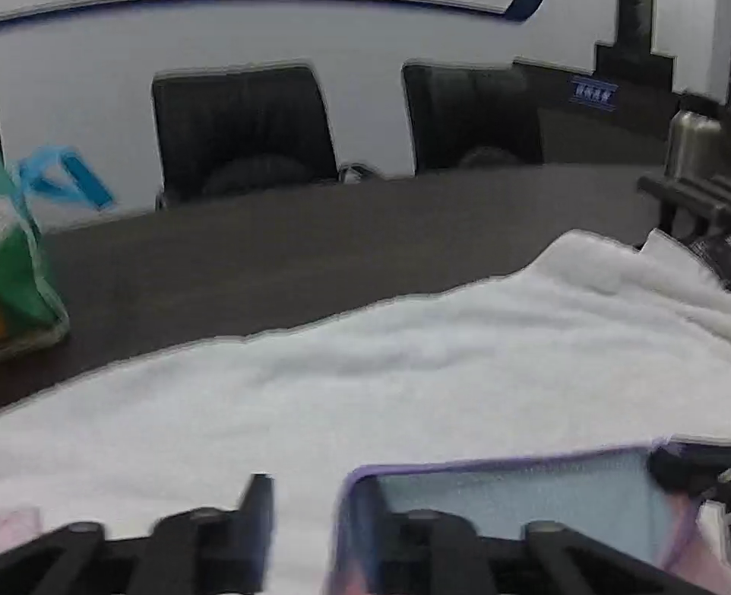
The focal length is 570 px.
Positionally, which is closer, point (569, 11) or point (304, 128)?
point (304, 128)

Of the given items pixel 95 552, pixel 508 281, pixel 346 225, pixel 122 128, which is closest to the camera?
pixel 95 552

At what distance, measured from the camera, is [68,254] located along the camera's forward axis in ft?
2.25

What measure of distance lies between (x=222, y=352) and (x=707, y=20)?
4286mm

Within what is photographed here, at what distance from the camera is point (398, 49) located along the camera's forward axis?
8.515 feet

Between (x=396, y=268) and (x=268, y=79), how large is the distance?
3.403 feet

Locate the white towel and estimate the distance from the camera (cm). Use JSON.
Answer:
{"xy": [387, 383], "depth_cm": 44.1}

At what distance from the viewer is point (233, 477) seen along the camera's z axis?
13.35 inches

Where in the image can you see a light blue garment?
(517, 512)

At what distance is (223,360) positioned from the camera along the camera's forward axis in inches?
17.68

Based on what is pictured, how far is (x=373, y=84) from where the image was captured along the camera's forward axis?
260.2 cm

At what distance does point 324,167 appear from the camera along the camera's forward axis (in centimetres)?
153.3

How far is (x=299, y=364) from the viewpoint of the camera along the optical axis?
452 millimetres

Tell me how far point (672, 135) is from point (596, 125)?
59.96 inches

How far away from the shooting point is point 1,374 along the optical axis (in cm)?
42.8

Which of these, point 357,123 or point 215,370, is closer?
point 215,370

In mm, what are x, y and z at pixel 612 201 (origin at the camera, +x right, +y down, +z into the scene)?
(487, -196, 1028)

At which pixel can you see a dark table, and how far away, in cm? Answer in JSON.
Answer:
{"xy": [311, 261], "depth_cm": 66.7}

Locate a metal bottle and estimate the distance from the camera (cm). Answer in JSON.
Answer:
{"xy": [692, 139], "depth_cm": 107.1}

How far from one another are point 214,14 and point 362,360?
7.099 feet

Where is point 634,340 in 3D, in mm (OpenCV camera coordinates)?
(265, 36, 511)
